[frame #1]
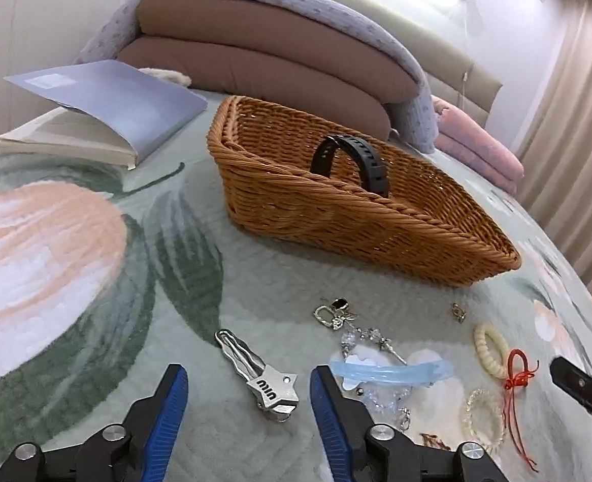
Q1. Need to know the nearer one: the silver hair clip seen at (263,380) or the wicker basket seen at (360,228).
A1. That's the silver hair clip.

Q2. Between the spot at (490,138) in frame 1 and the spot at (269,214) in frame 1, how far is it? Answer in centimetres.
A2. About 150.4 cm.

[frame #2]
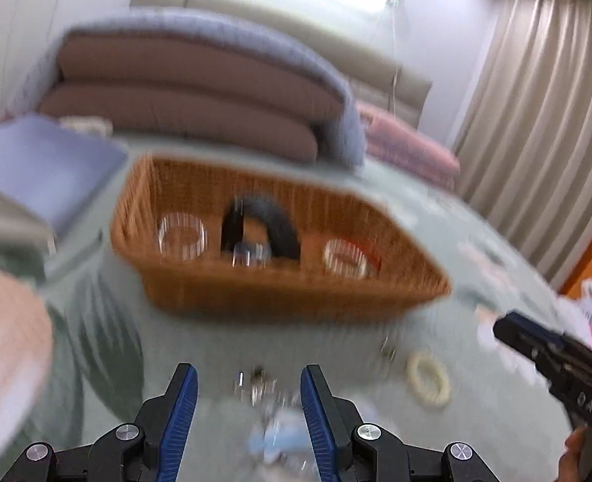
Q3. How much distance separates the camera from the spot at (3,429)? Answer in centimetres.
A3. 8.4 cm from the camera.

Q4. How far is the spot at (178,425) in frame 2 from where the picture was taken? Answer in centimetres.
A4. 7.5 cm or so.

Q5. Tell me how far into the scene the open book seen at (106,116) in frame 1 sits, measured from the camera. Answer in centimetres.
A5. Approximately 22.9 cm.

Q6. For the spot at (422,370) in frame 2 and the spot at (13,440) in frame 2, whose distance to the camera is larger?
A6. The spot at (422,370) in frame 2, by depth.

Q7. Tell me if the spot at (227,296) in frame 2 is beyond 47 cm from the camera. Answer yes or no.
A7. No

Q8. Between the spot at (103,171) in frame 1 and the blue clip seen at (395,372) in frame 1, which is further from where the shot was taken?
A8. That's the spot at (103,171) in frame 1.

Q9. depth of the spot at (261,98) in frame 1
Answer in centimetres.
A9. Estimated at 60.6 cm.

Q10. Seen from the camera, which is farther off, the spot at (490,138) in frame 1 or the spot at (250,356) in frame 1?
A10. It would be the spot at (490,138) in frame 1.

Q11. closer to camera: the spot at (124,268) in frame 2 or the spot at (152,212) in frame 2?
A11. The spot at (124,268) in frame 2.

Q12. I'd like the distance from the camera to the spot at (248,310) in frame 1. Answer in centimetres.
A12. About 16.7 cm from the camera.

